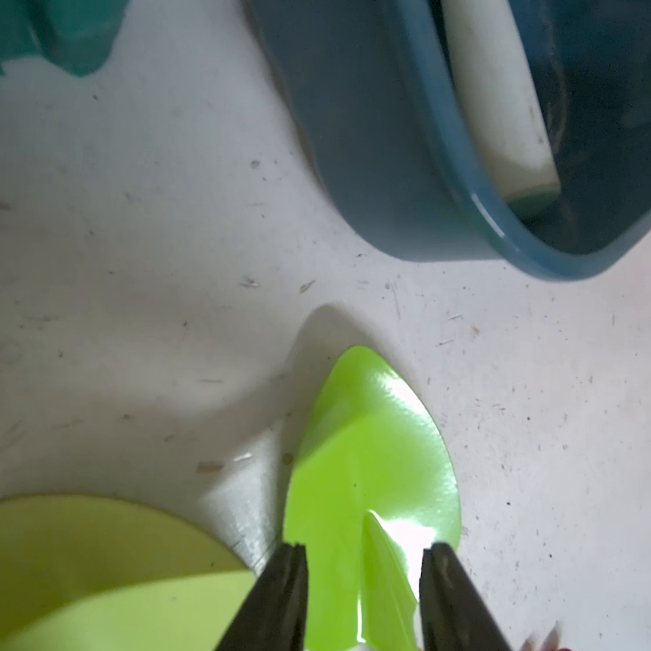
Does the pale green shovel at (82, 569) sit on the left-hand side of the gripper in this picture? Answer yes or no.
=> yes
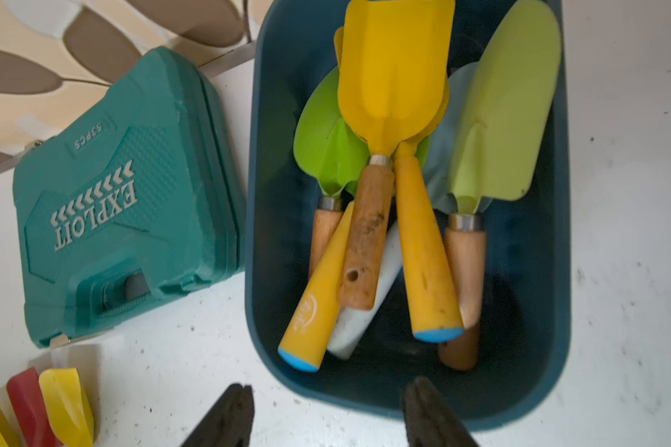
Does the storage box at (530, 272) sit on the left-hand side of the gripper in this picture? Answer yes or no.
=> no
